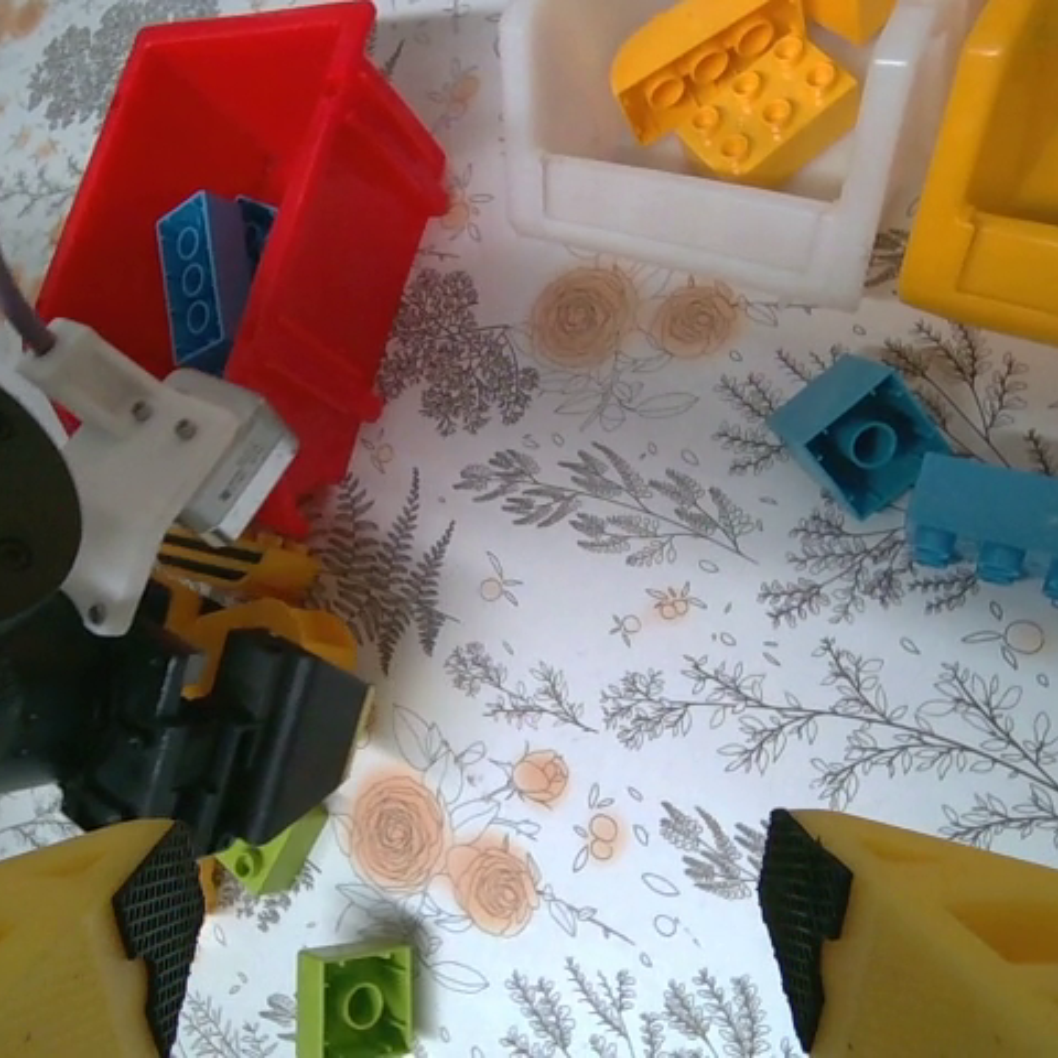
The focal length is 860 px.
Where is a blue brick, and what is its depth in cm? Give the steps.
Location: (856, 430)
Endpoints: (811, 475), (909, 393)
Apparent size = sqrt((909 - 811)^2 + (475 - 393)^2) = 128 px
Physical size ≈ 3.4 cm
Depth = focal length * physical size / apparent size = 860 * 3.4 / 128 = 22.8 cm
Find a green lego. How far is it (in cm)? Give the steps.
Location: (353, 986)
Endpoints: (298, 999), (411, 999)
Apparent size = 411 - 298 = 113 px
Physical size ≈ 3.6 cm
Depth = focal length * physical size / apparent size = 860 * 3.6 / 113 = 27.4 cm
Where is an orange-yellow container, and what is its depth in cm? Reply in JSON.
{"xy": [1052, 120], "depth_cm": 24.3}
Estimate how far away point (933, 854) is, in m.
0.077
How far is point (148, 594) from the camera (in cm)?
24.0
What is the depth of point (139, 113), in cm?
34.6
